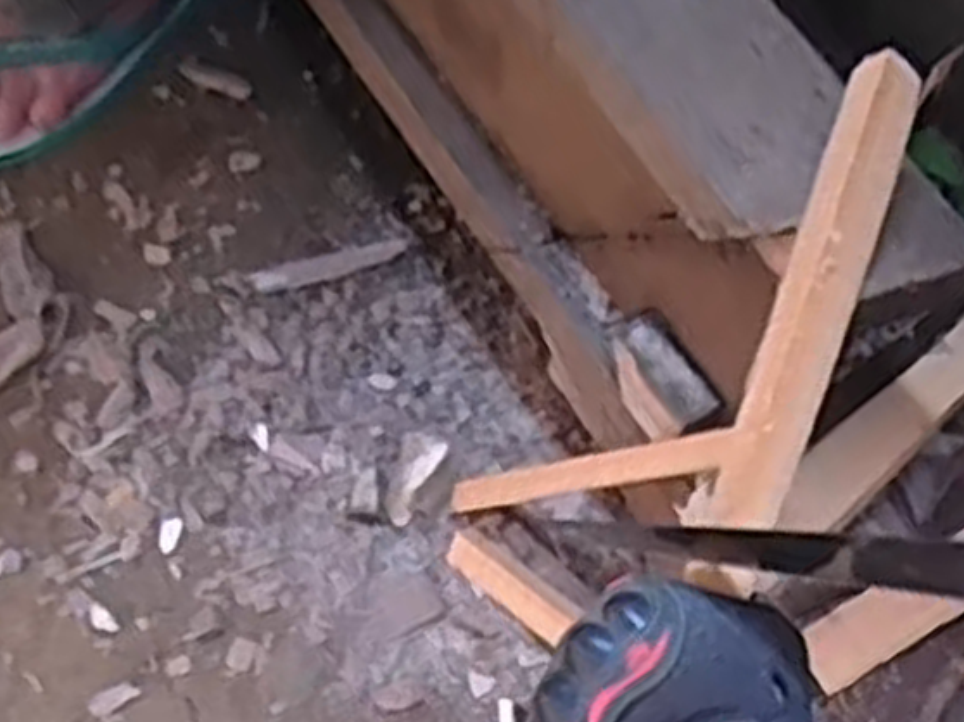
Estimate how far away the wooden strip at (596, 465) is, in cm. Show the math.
Edges: (451, 501), (740, 445)
Physical span ~ 14.8 cm
Span in pixels = sqrt((740 - 451)**2 + (501 - 445)**2) = 294 px
Focal length ~ 1350 px
Distance = focal length * physical span / span in pixels = 1350 * 14.8 / 294 = 68.0 cm
